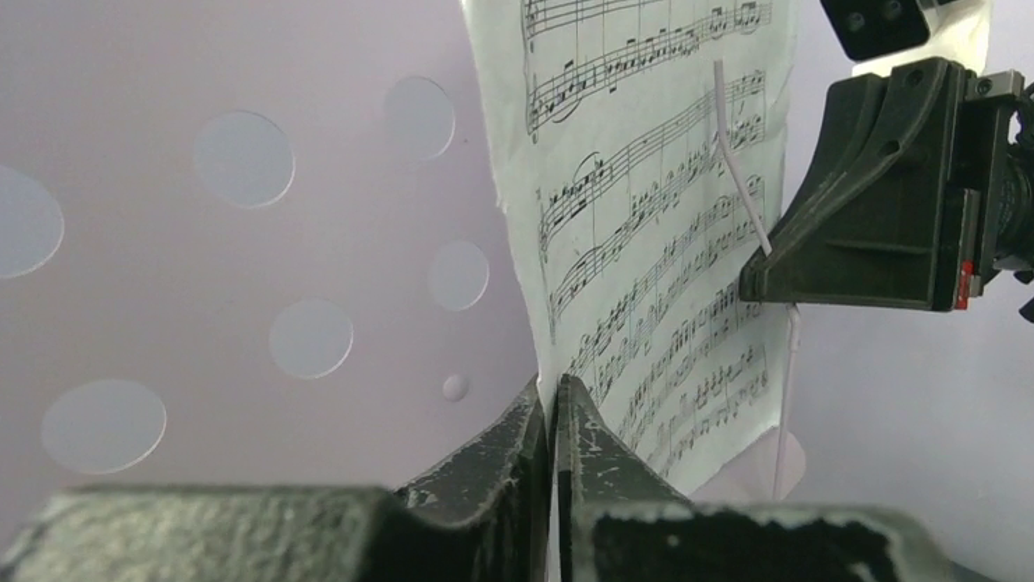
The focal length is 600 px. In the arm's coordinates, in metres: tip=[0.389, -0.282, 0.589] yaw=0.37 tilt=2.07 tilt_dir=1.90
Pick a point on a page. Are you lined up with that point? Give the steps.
Page: at (597, 48)
Spot straight below the gripper: (557, 384)
Gap right in the picture ≈ 0.015 m
Gap up in the picture ≈ 0.017 m
Picture right, in the arm's axes = (cos(yaw), sin(yaw)) = (cos(0.37), sin(0.37)) = (0.932, 0.362)
Picture up, in the arm's axes = (-sin(yaw), cos(yaw)) = (-0.362, 0.932)
Move = gap right × picture right + gap up × picture up = 0.015 × (0.932, 0.362) + 0.017 × (-0.362, 0.932) = (0.008, 0.021) m
New position = tip + move = (0.389, -0.282) + (0.008, 0.021) = (0.397, -0.261) m
Distance to move = √(0.008² + 0.021²) = 0.022 m
Lined up (within 0.02 m)? 0.022 ≥ 0.02, so no
